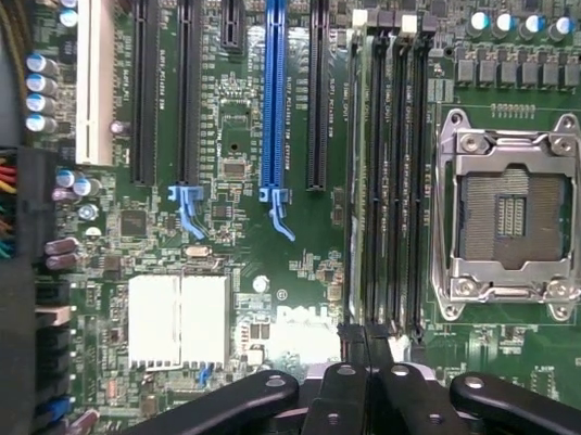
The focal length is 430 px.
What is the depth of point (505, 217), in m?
0.208
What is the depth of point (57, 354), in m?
0.198
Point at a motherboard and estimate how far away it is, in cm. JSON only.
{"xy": [426, 138], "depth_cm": 20.8}
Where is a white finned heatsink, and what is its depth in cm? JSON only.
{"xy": [177, 315], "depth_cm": 19.8}
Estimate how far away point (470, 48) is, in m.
0.209
